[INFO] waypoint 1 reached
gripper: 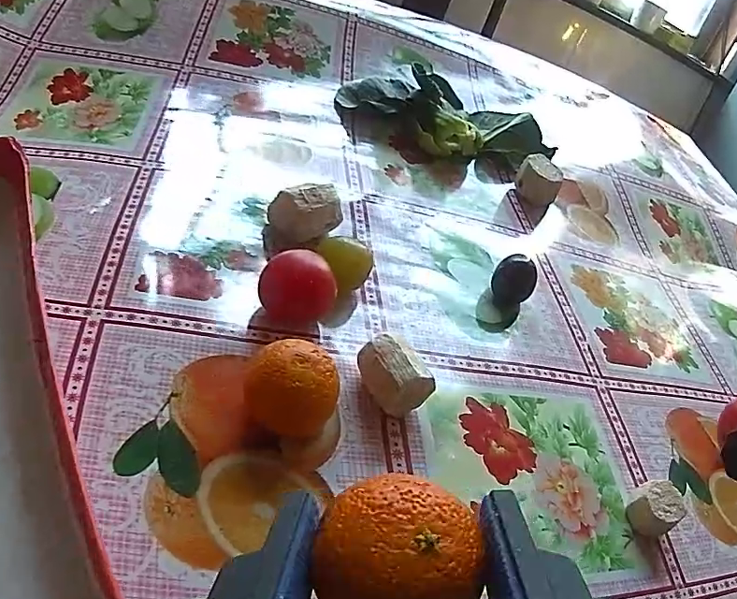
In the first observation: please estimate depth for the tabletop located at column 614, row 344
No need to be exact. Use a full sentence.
Seen from the camera, the tabletop located at column 614, row 344 lies at a depth of 319 mm.
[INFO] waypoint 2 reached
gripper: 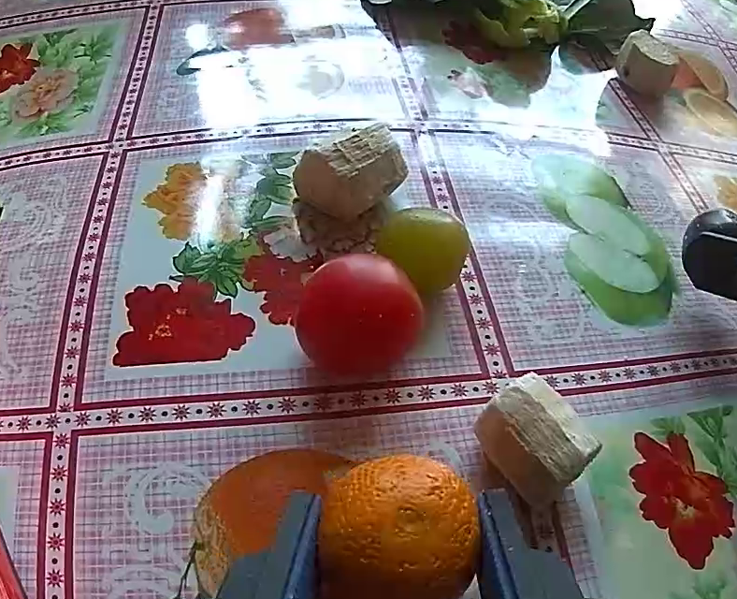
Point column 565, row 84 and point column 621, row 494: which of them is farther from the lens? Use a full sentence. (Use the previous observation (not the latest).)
Checking point column 565, row 84 against point column 621, row 494, the farther from the camera turns out to be point column 565, row 84.
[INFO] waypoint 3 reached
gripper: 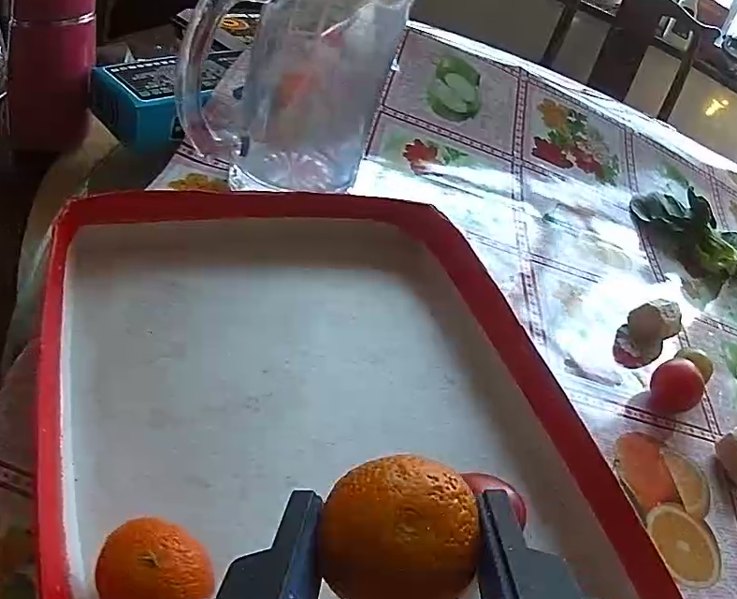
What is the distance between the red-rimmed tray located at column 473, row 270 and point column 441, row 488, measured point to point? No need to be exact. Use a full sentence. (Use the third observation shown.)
Going straight from the red-rimmed tray located at column 473, row 270 to point column 441, row 488 covers 203 mm.
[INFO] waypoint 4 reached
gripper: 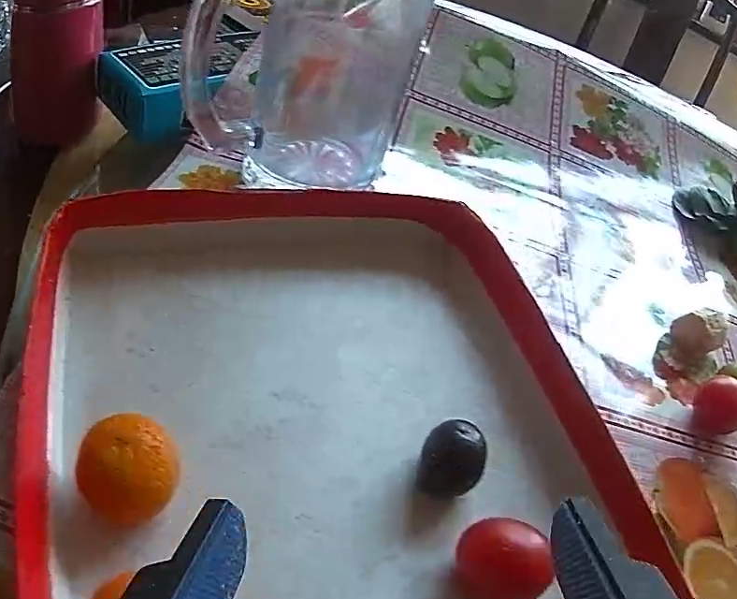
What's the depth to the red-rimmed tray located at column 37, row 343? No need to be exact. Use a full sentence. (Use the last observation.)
Along the camera's viewing axis, the red-rimmed tray located at column 37, row 343 is 178 mm out.
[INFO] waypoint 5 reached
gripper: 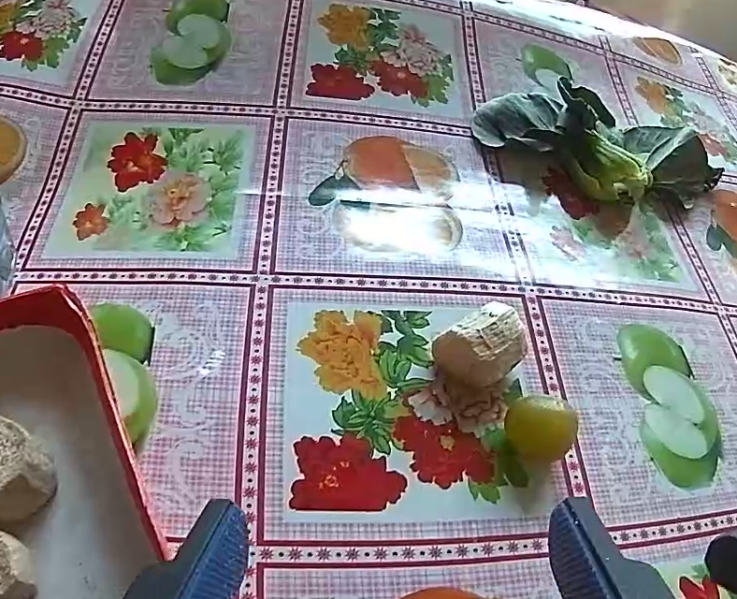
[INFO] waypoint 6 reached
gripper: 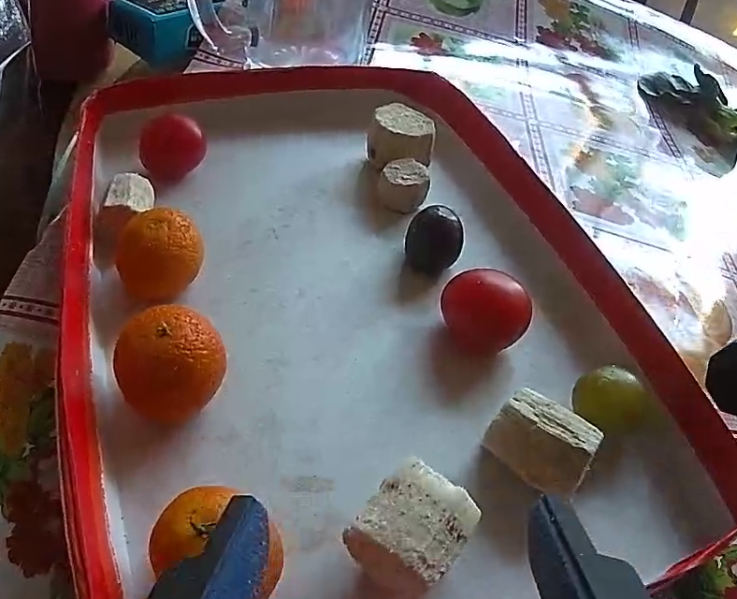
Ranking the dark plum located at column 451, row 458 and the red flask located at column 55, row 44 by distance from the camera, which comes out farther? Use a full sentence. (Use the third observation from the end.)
Between the dark plum located at column 451, row 458 and the red flask located at column 55, row 44, the greater distance from the camera belongs to the red flask.
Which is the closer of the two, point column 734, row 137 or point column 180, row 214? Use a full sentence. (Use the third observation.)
Point column 734, row 137 and point column 180, row 214 differ in depth, and the closer of them is point column 180, row 214.
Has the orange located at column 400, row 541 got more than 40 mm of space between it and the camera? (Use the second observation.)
yes
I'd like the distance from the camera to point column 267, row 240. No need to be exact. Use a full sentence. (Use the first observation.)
The depth of point column 267, row 240 is 287 mm.
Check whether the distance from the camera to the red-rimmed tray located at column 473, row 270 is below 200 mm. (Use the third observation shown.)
no
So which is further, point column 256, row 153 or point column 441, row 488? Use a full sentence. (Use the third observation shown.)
Checking point column 256, row 153 against point column 441, row 488, the farther from the camera turns out to be point column 256, row 153.
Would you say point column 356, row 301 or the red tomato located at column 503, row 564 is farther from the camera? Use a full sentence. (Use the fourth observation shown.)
As for point column 356, row 301 and the red tomato located at column 503, row 564, the farther away is point column 356, row 301.
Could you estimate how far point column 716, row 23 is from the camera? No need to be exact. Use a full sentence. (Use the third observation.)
Relative to the camera, point column 716, row 23 sits at a depth of 1379 mm.
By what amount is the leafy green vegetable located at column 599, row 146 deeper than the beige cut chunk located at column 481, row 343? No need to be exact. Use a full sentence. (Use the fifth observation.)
Measured from the camera, the leafy green vegetable located at column 599, row 146 sits behind the beige cut chunk located at column 481, row 343 by 103 mm.
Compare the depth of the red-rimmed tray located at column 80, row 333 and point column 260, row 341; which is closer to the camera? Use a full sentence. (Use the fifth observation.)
The nearer to the camera, of the red-rimmed tray located at column 80, row 333 and point column 260, row 341, is the red-rimmed tray located at column 80, row 333.
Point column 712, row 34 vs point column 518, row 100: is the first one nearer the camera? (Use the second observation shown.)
no
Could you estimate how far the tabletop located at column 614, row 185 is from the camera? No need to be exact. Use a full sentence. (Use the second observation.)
From the lens, the tabletop located at column 614, row 185 is about 225 mm away.
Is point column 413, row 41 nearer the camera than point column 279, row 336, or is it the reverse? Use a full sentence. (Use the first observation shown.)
Between point column 413, row 41 and point column 279, row 336, the one more in the foreground is point column 279, row 336.
